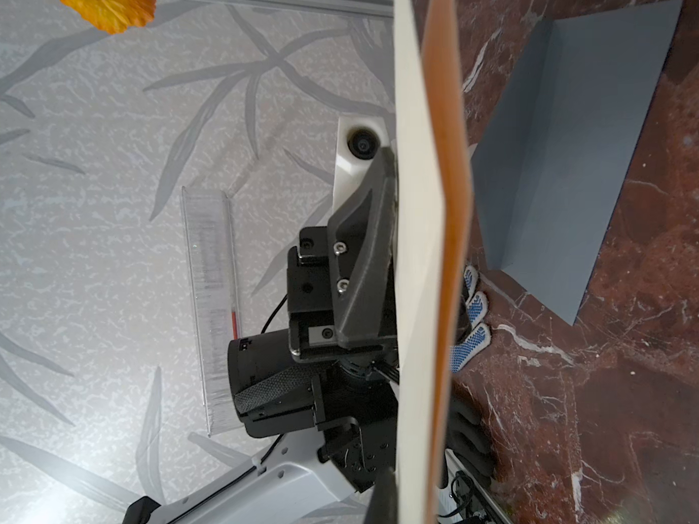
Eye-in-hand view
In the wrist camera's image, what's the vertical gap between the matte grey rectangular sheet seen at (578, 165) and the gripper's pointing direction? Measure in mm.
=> up 45 mm
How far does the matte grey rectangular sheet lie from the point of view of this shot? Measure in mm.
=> 285 mm
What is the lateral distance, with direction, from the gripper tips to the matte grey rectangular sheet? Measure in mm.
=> right 150 mm
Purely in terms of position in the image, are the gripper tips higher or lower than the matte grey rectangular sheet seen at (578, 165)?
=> lower
